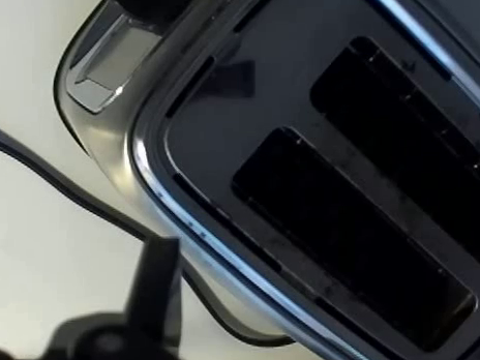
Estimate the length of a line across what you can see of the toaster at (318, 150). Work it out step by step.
Actual size ~ 14.9 cm
Edges: (205, 270), (446, 18)
Size in the image = sqrt((446 - 205)**2 + (270 - 18)**2) = 349 px
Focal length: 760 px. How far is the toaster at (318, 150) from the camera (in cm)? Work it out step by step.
Depth = focal length * actual size / size in the image = 760 * 14.9 / 349 = 32.4 cm
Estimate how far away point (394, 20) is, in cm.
31.7
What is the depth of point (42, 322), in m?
0.495
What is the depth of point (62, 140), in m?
0.469
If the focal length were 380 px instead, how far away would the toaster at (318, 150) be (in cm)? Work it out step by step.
Depth = focal length * actual size / size in the image = 380 * 14.9 / 349 = 16.2 cm
